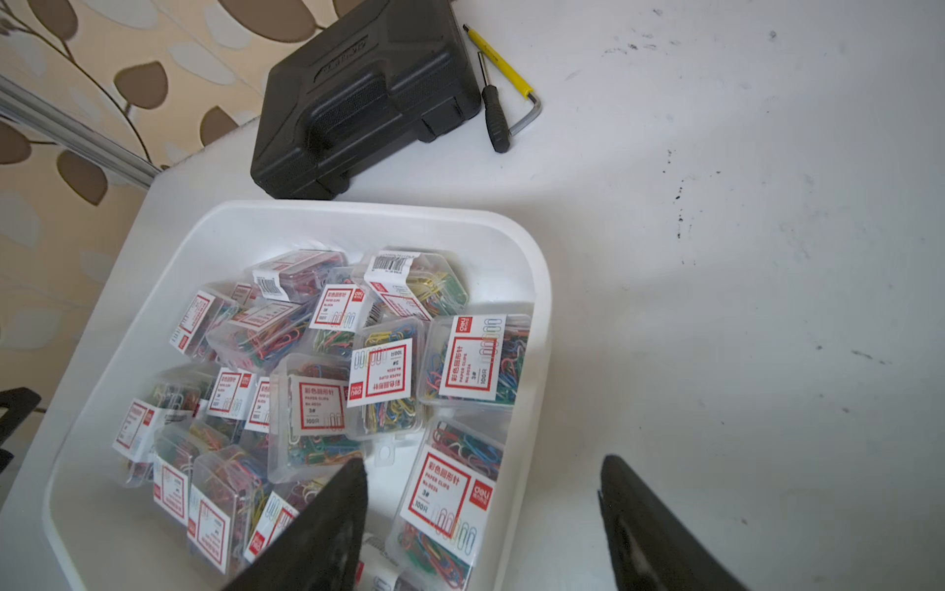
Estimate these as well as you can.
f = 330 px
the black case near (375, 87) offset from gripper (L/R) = 9.9 centimetres left
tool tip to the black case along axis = 28.5 centimetres
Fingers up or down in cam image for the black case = Up
